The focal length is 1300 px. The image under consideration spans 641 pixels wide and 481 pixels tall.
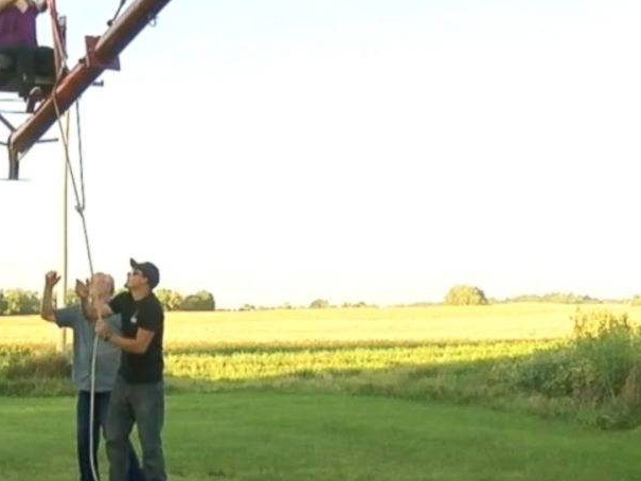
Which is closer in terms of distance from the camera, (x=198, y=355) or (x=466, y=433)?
(x=466, y=433)

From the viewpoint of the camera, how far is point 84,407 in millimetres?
10554

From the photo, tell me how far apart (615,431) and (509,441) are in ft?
12.5

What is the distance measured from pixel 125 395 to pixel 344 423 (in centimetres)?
975

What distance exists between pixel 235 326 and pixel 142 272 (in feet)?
179

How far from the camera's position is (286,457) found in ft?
48.8

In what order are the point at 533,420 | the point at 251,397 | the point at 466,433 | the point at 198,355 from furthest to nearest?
the point at 198,355 → the point at 251,397 → the point at 533,420 → the point at 466,433

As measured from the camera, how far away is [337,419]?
20.5 meters

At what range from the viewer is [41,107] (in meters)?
10.1

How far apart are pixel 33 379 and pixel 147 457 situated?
20.5 metres

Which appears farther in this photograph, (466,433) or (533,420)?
(533,420)

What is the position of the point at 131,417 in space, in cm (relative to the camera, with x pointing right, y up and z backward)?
(-151, -142, -1034)

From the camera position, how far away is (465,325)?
200 feet

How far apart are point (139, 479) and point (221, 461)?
367 cm

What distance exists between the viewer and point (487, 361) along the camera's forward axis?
3299 centimetres

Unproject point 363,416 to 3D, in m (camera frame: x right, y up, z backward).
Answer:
(0.68, -2.83, -21.02)

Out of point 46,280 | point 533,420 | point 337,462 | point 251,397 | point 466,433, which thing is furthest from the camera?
point 251,397

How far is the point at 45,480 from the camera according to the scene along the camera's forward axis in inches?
497

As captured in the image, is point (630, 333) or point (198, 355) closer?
point (630, 333)

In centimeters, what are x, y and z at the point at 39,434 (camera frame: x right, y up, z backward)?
(-390, -271, -1781)

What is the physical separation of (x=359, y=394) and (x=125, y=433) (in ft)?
59.1

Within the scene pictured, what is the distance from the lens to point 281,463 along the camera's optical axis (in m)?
14.2

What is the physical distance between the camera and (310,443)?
16.5 metres
